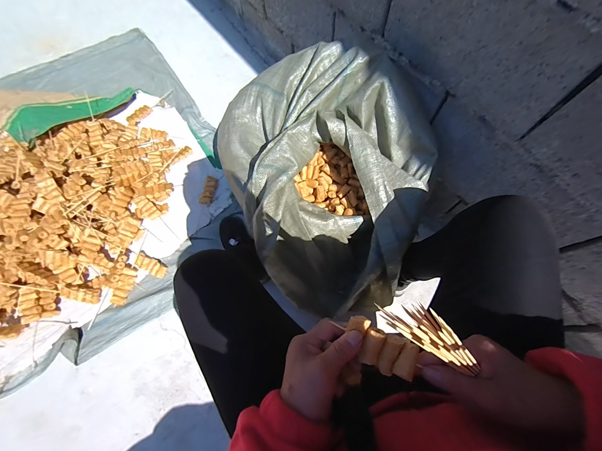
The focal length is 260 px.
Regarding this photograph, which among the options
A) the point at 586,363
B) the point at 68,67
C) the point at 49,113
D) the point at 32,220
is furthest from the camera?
the point at 68,67

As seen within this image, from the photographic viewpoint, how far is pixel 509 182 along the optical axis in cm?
56.0

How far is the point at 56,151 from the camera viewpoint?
880 mm

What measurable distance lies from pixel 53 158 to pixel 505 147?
1.291m

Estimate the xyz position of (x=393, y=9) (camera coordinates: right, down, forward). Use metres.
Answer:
(0.206, -0.480, 0.569)

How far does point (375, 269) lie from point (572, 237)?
1.282ft

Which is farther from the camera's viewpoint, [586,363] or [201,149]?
[201,149]

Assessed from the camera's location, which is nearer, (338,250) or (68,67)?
(338,250)

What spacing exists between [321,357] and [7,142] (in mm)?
1380

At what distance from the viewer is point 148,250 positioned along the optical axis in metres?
0.828

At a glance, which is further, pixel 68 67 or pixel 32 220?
pixel 68 67

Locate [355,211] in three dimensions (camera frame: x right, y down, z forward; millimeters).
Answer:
(148, -38, 691)

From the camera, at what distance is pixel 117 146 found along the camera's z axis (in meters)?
0.932

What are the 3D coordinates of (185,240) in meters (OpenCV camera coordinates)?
(-0.378, 0.049, 0.839)

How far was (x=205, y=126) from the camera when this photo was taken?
1.025 meters

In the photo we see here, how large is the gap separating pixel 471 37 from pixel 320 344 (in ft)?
1.945

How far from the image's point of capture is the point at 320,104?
0.612m

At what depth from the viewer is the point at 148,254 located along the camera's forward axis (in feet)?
2.693

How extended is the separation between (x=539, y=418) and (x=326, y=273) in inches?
20.51

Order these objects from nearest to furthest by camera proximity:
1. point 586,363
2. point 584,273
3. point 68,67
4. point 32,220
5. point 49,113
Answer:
point 586,363, point 584,273, point 32,220, point 49,113, point 68,67

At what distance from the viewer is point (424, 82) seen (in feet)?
1.968

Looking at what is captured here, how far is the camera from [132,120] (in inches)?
39.40

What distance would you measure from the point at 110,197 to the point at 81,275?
0.850 ft
